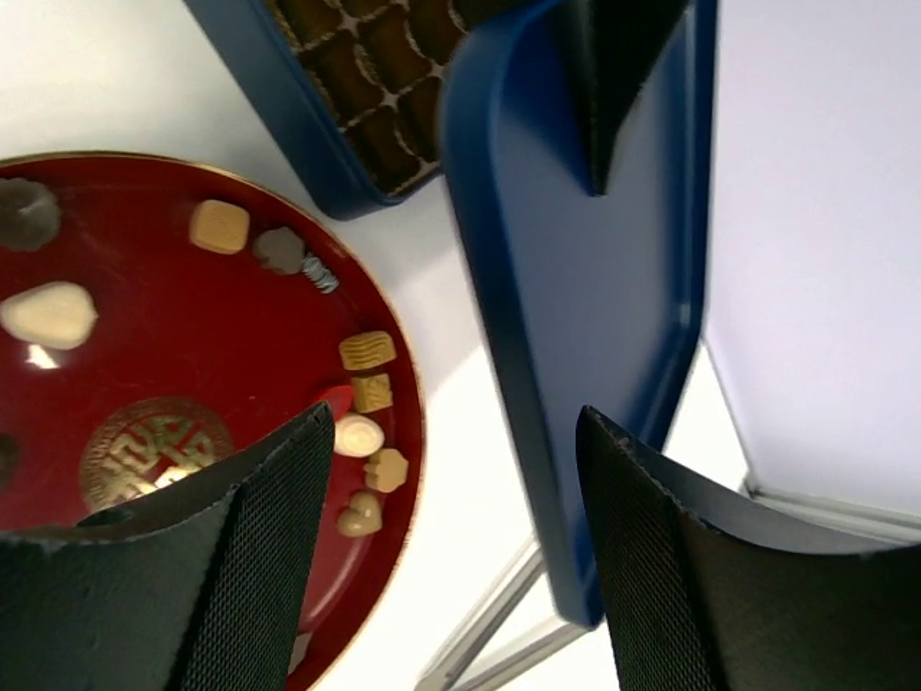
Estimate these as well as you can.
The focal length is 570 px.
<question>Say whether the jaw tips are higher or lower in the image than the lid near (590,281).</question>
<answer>lower</answer>
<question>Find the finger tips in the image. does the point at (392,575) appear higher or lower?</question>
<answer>lower</answer>
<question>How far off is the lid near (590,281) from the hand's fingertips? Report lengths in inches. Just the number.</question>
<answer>2.4</answer>
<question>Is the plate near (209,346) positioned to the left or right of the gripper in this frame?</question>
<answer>left</answer>
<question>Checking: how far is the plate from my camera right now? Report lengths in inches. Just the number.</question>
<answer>11.8</answer>
